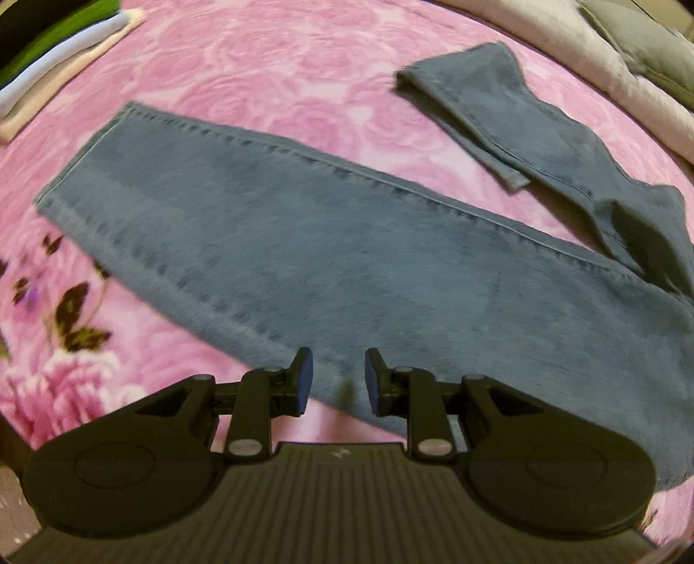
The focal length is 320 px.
Say the depth of pixel column 555, row 257. In cm, please. 25.1 cm
dist pixel column 513, row 351 to pixel column 87, row 356? In cm, please. 32.7 cm
Depth order question: does pixel column 256, row 421 come after pixel column 87, row 356 going away from the camera? no
How far do you reckon pixel column 550, row 201 is from pixel column 256, row 421? In cm, please. 36.6 cm
